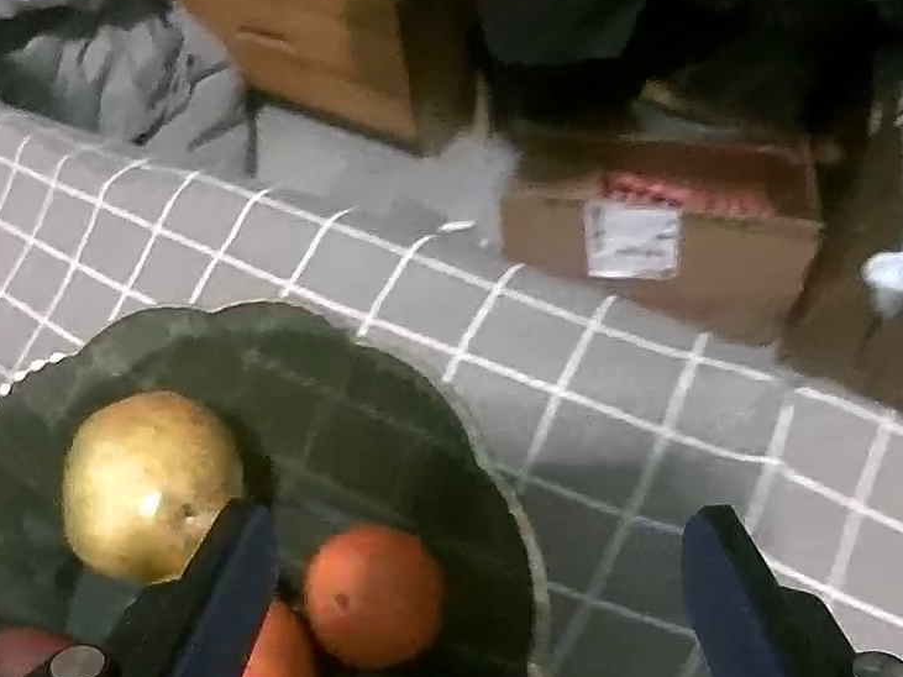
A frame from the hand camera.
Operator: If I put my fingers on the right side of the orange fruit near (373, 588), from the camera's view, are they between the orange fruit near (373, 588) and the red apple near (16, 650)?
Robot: no
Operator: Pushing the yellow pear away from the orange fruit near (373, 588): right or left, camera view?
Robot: left
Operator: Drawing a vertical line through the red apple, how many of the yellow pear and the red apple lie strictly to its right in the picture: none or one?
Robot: one
